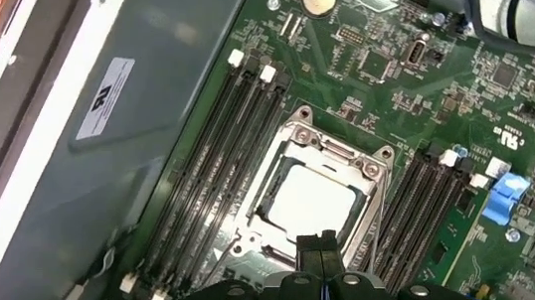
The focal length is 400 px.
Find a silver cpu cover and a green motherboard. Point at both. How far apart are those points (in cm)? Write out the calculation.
Silver cpu cover: pixel (315, 184), depth ≈ 23.4 cm
Green motherboard: pixel (387, 68), depth ≈ 24.1 cm
Offset in the image plane ≈ 8.2 cm
Depth offset = 24.1 - 23.4 = 0.7 cm
Total distance = sqrt(offset in the image plane^2 + depth offset^2) = sqrt(8.2^2 + 0.7^2) = 8.2 cm
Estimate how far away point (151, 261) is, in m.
0.241
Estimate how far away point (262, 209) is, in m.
0.240
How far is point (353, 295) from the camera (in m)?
0.102
